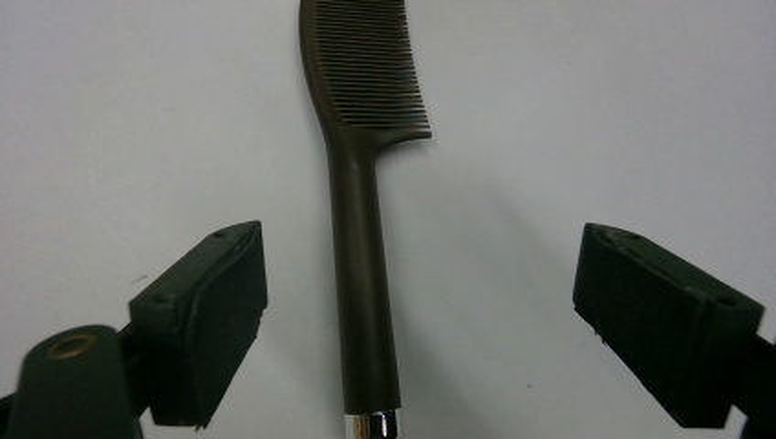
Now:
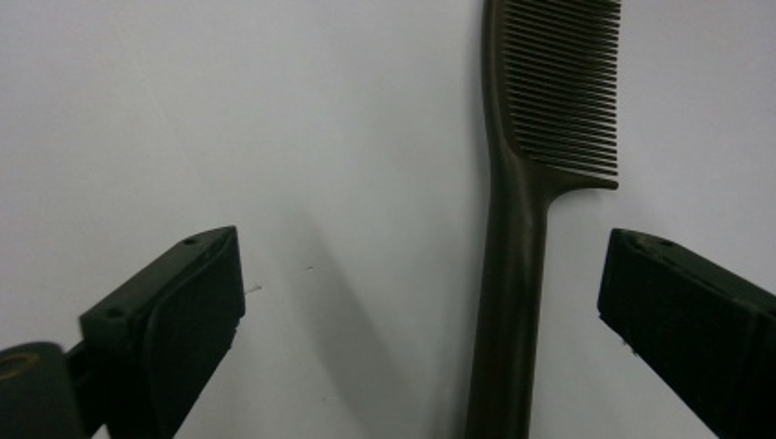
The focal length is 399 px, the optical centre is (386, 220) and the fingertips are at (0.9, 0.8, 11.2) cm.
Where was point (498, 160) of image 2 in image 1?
[327, 130]
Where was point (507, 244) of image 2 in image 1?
[346, 198]
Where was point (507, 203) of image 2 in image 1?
[341, 165]
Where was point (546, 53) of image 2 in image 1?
[350, 46]
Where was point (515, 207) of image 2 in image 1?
[346, 165]
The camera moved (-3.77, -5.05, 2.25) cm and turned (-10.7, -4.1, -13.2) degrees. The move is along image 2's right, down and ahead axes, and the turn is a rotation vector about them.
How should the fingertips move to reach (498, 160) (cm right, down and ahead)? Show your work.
Same point in image 1: (327, 130)
Lens distortion: small
With the camera's turn undone = (327, 130) rotated by (10.7, 4.1, 13.2) degrees = (385, 40)
Shift in y = 40 - 160 = -120 px
Pixels from centre = 40 - 220 = -180 px
Depth = (focal length * move down - pixels from centre * move ahead) / shift = (399 * (-5.05) - (-180) * 2.25) / (-120) = (-2014.95 - (-405)) / (-120) = -1609.95 / (-120) = 13.4 cm
Right of the camera = (x - centre x) * depth / focal length = (498 - 386) * 13.4 / 399 = 3.8 cm
Down from the camera = (y - centre y) * depth / focal length = (160 - 220) * 13.4 / 399 = -2.0 cm
From the fingertips = (right, down, depth) - fingertips = (3.8, -2.0, 13.4) - (0.9, 0.8, 11.2) = (2.9, -2.8, 2.2) cm
Is that point where the fingertips would close? no
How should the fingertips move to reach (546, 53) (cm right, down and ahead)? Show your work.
Same point in image 1: (350, 46)
Lens distortion: small
With the camera's turn undone = (350, 46) rotated by (10.7, 4.1, 13.2) degrees = (430, -52)
Shift in x = 430 - 546 = -116 px
Pixels from centre = 430 - 386 = 44 px
Depth = (focal length * move right - pixels from centre * move ahead) / shift = (399 * (-3.77) - 44 * 2.25) / (-116) = (-1504.23 - 99) / (-116) = -1603.23 / (-116) = 13.8 cm
Right of the camera = (x - centre x) * depth / focal length = (546 - 386) * 13.8 / 399 = 5.5 cm
Down from the camera = (y - centre y) * depth / focal length = (53 - 220) * 13.8 / 399 = -5.8 cm
From the fingertips = (right, down, depth) - fingertips = (5.5, -5.8, 13.8) - (0.9, 0.8, 11.2) = (4.6, -6.6, 2.6) cm
Is that point where the fingertips would close? no
